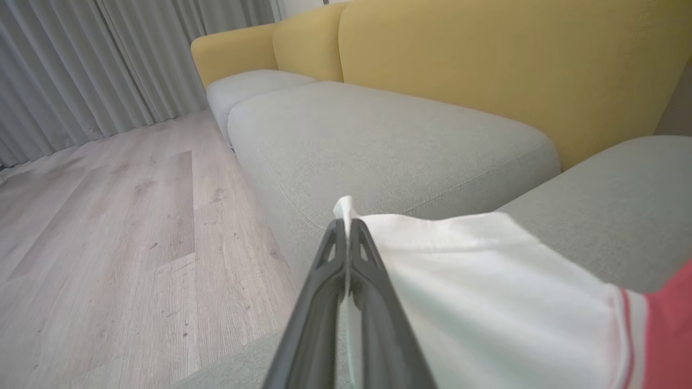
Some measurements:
[request] What's the z-distance of point (140, 39) from the camera in inches?
[reply] 95.1 inches
[request] What's the z-distance of point (130, 269) from the camera in inches?
[reply] 34.5 inches
[request] What's the z-distance of point (74, 68) from the camera in inches?
[reply] 89.5 inches
[request] What's the z-distance of point (607, 263) from the camera in inches?
[reply] 8.4 inches
[request] What's the z-distance of point (569, 201) from the camera in inches?
[reply] 11.9 inches
[request] What's the z-distance of point (435, 29) from the camera in inches?
[reply] 29.2 inches
[request] How far off is point (435, 29) from point (74, 68) in inches?
[reply] 127.2 inches
